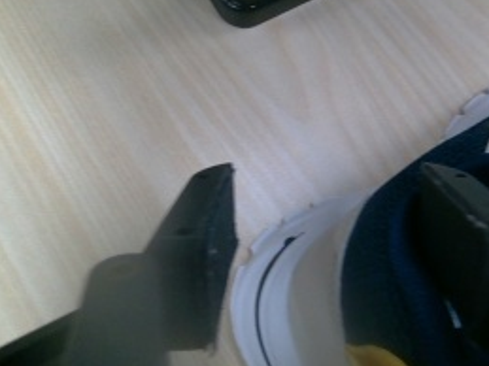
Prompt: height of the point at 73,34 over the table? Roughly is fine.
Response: 0 mm

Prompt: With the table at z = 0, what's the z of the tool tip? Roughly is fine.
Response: 67 mm

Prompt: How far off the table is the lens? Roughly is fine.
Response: 175 mm

